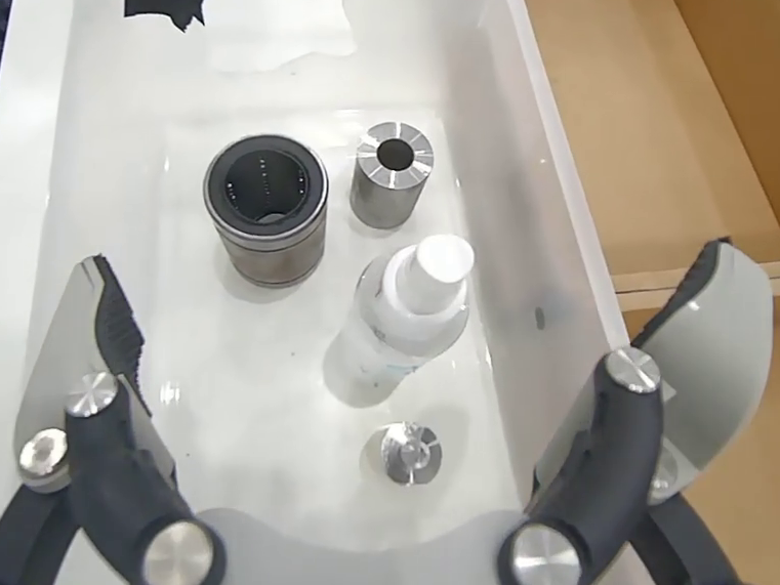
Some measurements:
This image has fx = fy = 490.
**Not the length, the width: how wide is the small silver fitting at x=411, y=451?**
about 2.5 cm

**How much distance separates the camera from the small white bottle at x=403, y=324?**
about 14.7 cm

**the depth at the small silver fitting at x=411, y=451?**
about 19.3 cm

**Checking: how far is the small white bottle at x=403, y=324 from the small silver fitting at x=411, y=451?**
about 7.6 cm

